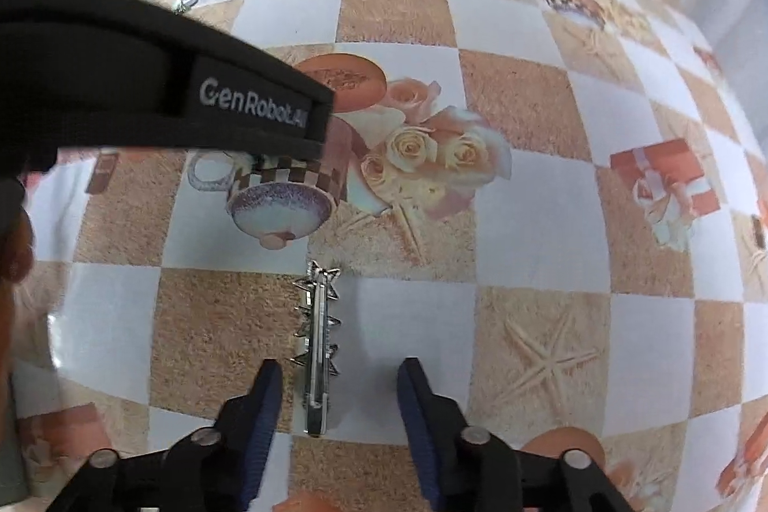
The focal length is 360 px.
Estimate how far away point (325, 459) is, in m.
0.123
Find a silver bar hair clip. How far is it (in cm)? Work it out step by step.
Pixel: (317, 288)
Edges: (313, 436), (318, 264)
Apparent size = sqrt((318 - 313)^2 + (436 - 264)^2) = 172 px
Actual size ≈ 6.5 cm
Distance from the camera = focal length * actual size / apparent size = 360 * 6.5 / 172 = 13.6 cm
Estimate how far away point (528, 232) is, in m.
0.131
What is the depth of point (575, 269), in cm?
12.6
